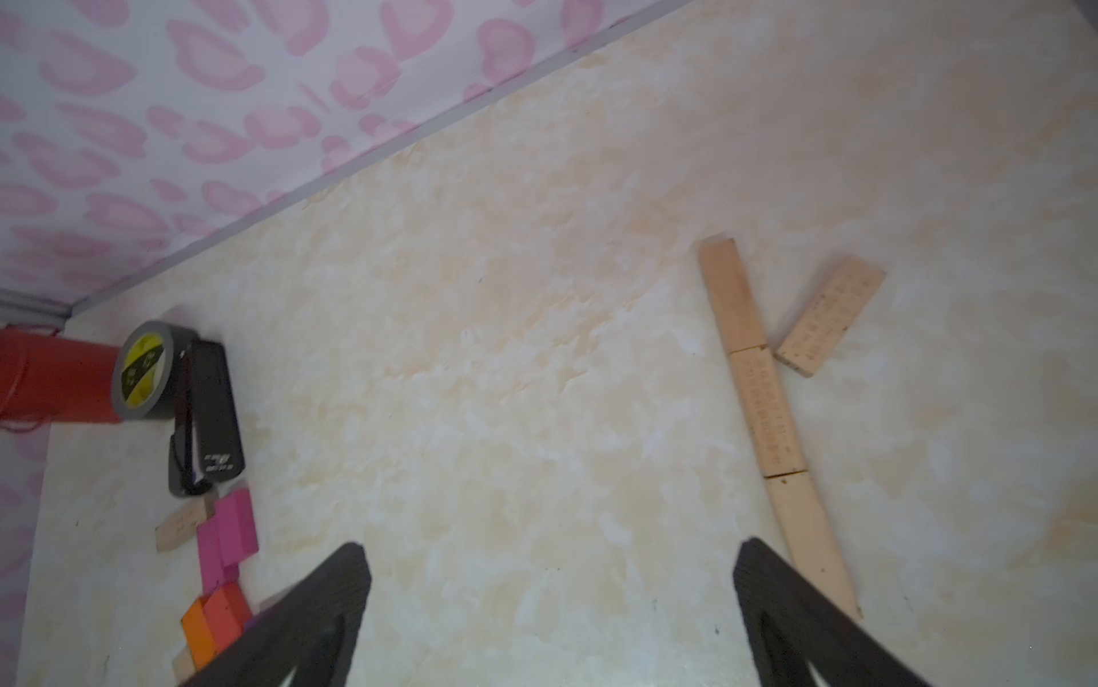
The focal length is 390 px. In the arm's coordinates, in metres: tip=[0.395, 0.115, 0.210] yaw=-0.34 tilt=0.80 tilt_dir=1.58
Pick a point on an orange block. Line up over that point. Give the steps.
Orange block: at (226, 609)
Where the gripper would land: (637, 497)
Offset right in the picture: about -0.372 m
Offset up in the picture: about -0.102 m
Picture right, in the arm's axes = (cos(yaw), sin(yaw)) = (cos(-0.34), sin(-0.34)) = (0.943, -0.333)
Picture up, in the arm's axes = (-sin(yaw), cos(yaw)) = (0.333, 0.943)
Move = offset right * picture right + offset up * picture up = -0.372 * (0.943, -0.333) + (-0.102) * (0.333, 0.943) = (-0.385, 0.028) m
New position = tip + move = (0.395, 0.115) + (-0.385, 0.028) = (0.010, 0.143) m
Length of the move = sqrt((-0.385)^2 + 0.028^2) = 0.386 m
Lined up before the move (within 0.02 m)? 0.386 >= 0.02, so no
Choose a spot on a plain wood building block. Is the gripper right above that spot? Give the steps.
Plain wood building block: at (852, 284)
Where the gripper would land: (637, 497)
Offset right in the picture: about 0.144 m
Offset up in the picture: about 0.125 m
Picture right, in the arm's axes = (cos(yaw), sin(yaw)) = (cos(-0.34), sin(-0.34)) = (0.943, -0.333)
Picture up, in the arm's axes = (-sin(yaw), cos(yaw)) = (0.333, 0.943)
Move = offset right * picture right + offset up * picture up = 0.144 * (0.943, -0.333) + 0.125 * (0.333, 0.943) = (0.177, 0.070) m
New position = tip + move = (0.395, 0.115) + (0.177, 0.070) = (0.572, 0.185) m
Length of the move = sqrt(0.177^2 + 0.070^2) = 0.190 m
Lined up (within 0.02 m)? 0.190 >= 0.02, so no
